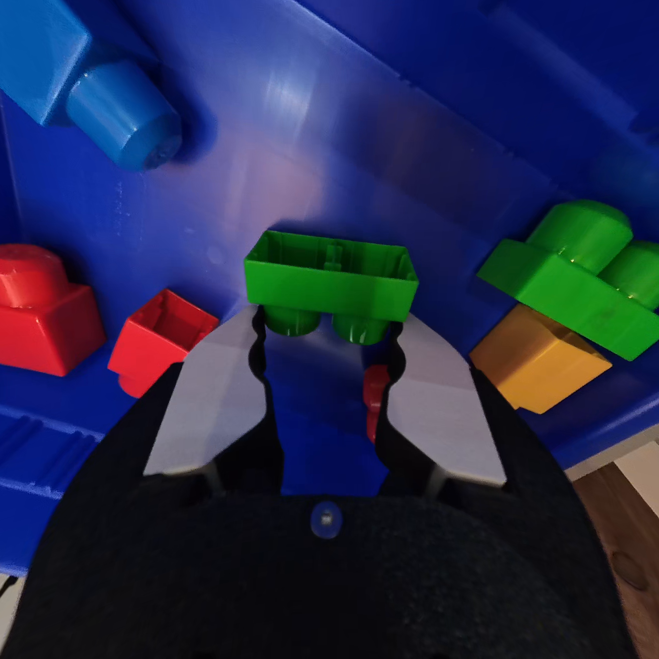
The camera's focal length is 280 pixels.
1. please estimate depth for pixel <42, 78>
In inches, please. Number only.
2.9
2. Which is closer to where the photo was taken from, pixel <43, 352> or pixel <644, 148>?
pixel <644, 148>
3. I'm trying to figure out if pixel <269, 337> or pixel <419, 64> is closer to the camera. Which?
pixel <419, 64>
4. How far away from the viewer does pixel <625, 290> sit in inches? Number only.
4.1
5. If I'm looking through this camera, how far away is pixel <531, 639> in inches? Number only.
1.5
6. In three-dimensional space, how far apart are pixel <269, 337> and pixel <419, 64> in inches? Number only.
5.0
